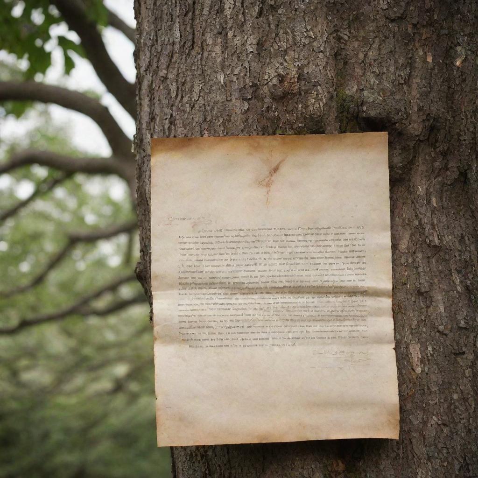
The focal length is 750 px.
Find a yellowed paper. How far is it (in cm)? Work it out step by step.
Location: (273, 288)
Endpoints: (268, 137), (277, 441)
Span in the image = √((277 − 268)² + (441 − 137)²) = 304 px
True span ≈ 28.5 cm
Distance = focal length × true span / span in the image = 750 × 28.5 / 304 = 70.3 cm
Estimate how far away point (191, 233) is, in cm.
71.2
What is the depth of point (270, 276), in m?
0.70
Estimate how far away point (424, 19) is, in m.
0.73
